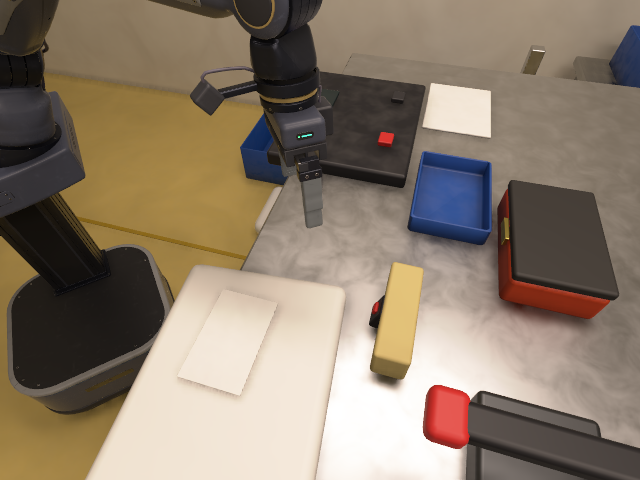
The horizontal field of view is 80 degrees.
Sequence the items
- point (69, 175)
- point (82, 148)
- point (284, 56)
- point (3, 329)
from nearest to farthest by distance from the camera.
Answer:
point (284, 56) → point (69, 175) → point (3, 329) → point (82, 148)

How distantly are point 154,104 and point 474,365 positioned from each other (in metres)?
2.62

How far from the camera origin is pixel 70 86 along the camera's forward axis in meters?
2.69

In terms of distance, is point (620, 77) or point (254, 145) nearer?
point (620, 77)

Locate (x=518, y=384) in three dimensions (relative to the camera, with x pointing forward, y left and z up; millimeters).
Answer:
(523, -274, -200)

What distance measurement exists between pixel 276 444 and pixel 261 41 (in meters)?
0.44

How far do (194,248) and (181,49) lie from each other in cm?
140.9

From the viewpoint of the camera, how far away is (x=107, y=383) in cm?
118.1

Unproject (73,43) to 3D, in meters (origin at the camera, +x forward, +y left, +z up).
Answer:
(2.557, 1.664, 1.327)

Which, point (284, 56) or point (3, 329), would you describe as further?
point (3, 329)

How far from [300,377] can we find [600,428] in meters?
0.39

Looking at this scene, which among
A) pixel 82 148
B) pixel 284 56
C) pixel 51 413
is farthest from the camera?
pixel 82 148

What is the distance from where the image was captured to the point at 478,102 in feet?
3.21

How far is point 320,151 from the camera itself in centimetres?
40.6

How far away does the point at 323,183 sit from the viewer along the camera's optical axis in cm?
79.1

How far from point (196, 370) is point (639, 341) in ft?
2.10

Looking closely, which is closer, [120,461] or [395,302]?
[120,461]

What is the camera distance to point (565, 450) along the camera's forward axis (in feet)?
1.07

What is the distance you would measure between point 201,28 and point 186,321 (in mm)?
2213

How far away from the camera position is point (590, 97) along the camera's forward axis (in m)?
1.00

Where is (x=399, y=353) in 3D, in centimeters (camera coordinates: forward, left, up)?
(49.1, -10.3, -14.7)

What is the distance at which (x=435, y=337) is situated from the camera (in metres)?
0.57

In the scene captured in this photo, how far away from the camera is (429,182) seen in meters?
0.78
